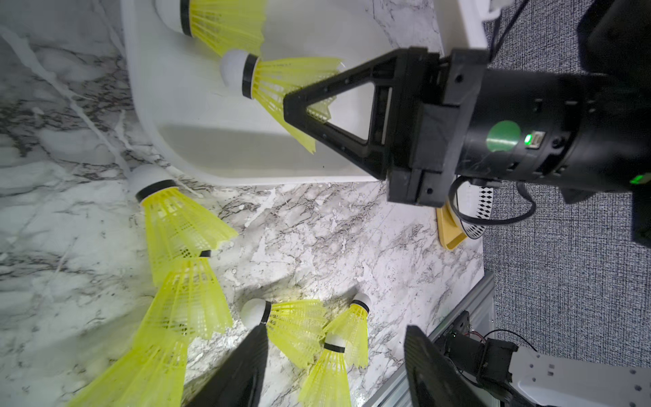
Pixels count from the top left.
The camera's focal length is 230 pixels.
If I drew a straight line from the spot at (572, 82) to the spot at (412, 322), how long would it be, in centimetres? The distance of the spot at (572, 82) from the spot at (412, 322) is about 40.9 cm.
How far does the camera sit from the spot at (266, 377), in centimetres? The camera is separated from the spot at (266, 377) by 24.6 cm.
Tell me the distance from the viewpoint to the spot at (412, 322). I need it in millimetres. The distance between the lens and the spot at (412, 322) is 422 mm.
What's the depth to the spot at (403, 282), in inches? The spot at (403, 282) appears at a camera distance of 15.7 in.
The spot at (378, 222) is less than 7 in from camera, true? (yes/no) no
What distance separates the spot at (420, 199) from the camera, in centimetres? Looking through the camera, the spot at (420, 199) is about 11.0 cm away.
